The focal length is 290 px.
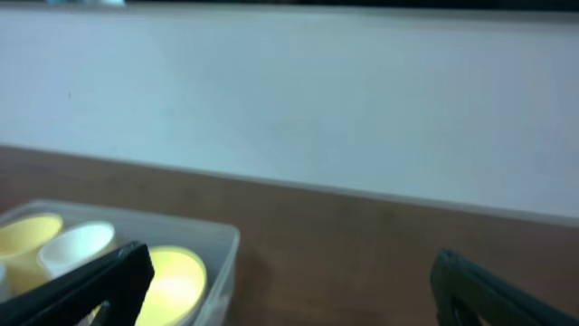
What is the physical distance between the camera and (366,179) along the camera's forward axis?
63.7cm

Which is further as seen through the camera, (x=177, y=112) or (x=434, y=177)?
(x=177, y=112)

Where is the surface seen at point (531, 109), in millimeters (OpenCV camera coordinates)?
(444, -96, 527)

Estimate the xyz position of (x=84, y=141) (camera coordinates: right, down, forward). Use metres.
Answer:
(-0.541, -0.054, 0.779)

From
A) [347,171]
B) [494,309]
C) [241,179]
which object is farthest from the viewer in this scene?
[241,179]

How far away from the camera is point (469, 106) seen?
21.37 inches

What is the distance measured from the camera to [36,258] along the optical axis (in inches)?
13.63

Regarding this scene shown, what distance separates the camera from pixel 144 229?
0.39m

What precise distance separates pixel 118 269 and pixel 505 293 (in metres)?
0.10

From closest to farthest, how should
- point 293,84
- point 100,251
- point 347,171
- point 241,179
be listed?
point 100,251
point 293,84
point 347,171
point 241,179

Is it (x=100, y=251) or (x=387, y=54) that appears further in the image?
(x=387, y=54)

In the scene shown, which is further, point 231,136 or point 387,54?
point 231,136

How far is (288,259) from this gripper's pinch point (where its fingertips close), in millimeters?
391

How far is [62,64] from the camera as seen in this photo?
70.0 cm

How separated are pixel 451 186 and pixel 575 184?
0.22 metres

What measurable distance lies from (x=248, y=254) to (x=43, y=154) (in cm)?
68.7

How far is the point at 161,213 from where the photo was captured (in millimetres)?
560

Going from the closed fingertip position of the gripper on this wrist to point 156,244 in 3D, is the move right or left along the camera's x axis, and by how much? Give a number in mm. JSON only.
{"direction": "left", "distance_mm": 173}

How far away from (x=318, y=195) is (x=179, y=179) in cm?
32.3

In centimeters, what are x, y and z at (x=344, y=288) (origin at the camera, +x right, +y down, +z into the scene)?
(8.2, 18.1, 41.9)

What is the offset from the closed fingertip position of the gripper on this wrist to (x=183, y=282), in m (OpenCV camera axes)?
(-0.127, 0.112, 0.263)

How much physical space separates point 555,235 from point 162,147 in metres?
0.85

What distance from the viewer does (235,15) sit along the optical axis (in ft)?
1.86

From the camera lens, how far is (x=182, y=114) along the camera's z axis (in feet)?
2.21

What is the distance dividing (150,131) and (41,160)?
12.08 inches

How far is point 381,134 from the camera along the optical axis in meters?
0.59

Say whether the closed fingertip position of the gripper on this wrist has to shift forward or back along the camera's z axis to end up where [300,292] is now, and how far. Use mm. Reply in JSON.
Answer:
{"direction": "forward", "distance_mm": 312}
